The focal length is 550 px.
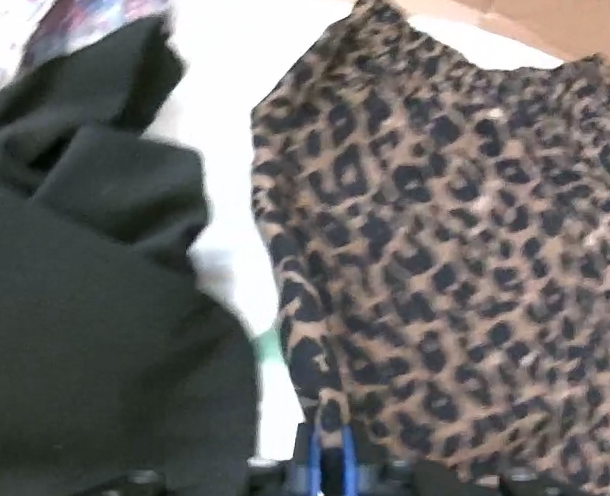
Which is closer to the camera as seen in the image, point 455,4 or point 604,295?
point 604,295

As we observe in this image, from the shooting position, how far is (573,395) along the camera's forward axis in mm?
321

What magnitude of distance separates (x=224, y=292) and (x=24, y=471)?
158 mm

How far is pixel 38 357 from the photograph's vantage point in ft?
0.676

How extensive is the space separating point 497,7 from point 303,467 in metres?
0.605

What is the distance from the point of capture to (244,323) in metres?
0.286

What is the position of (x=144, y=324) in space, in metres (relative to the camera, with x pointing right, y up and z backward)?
(-0.076, -0.035, -0.245)

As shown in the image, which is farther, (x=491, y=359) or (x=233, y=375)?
(x=491, y=359)

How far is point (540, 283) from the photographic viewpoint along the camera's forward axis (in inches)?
14.06

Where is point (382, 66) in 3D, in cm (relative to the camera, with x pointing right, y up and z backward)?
(6.0, 14.5, -40.9)

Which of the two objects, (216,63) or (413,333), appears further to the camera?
(216,63)

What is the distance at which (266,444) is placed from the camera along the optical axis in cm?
27.9

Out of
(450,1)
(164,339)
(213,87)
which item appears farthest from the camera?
(450,1)

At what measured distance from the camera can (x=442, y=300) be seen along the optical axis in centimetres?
33.5

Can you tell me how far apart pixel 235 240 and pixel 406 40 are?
0.233 m

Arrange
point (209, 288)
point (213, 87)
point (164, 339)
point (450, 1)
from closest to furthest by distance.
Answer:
point (164, 339) → point (209, 288) → point (213, 87) → point (450, 1)

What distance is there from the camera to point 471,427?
0.298 m

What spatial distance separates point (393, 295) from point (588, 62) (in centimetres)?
38.6

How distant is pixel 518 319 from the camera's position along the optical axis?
0.341 meters

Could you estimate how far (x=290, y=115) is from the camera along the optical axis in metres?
0.360

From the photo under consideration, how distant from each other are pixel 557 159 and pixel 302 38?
240 mm

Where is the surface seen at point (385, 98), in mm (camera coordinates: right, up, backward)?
(60, 115, -398)

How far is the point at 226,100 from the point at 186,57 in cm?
5.3
